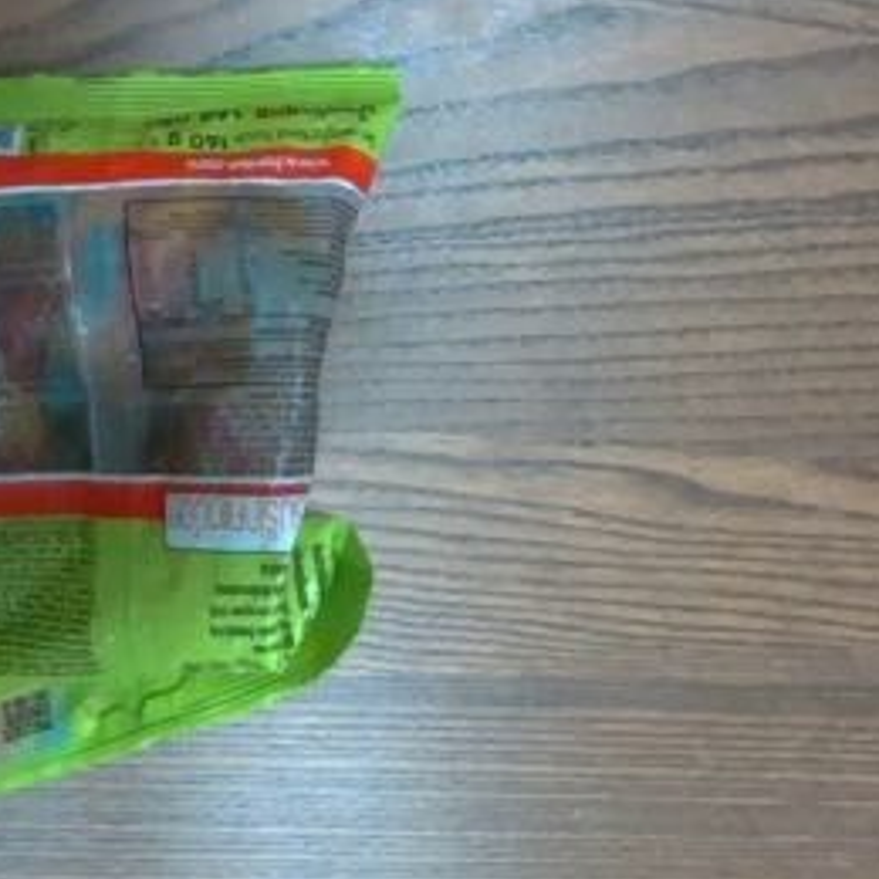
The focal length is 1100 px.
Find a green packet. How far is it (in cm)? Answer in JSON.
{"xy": [82, 228], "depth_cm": 24.5}
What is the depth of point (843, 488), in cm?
33.0
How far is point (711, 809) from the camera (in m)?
0.350
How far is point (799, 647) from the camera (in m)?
0.341
